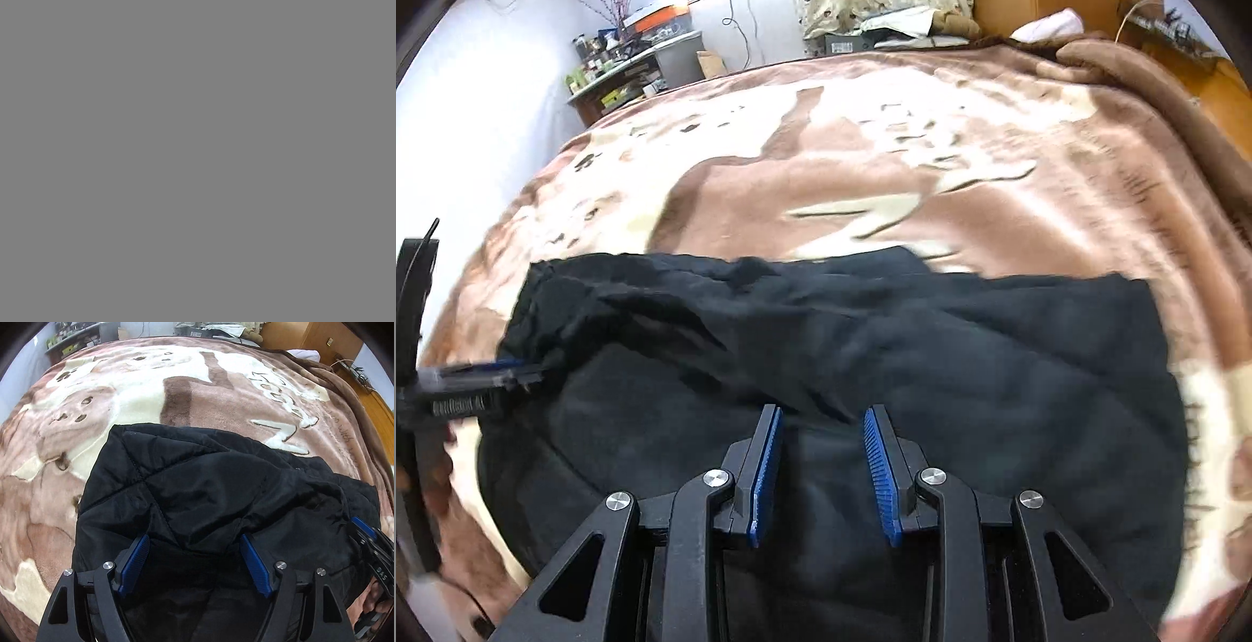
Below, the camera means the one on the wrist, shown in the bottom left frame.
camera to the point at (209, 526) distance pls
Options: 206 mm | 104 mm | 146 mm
104 mm
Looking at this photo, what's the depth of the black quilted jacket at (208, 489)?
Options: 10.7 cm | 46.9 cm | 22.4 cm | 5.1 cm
10.7 cm
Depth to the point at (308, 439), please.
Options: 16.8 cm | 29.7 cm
29.7 cm
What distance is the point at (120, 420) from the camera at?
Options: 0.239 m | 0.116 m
0.239 m
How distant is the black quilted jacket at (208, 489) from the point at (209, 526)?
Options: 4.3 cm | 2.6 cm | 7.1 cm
2.6 cm
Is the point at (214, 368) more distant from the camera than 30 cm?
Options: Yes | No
Yes
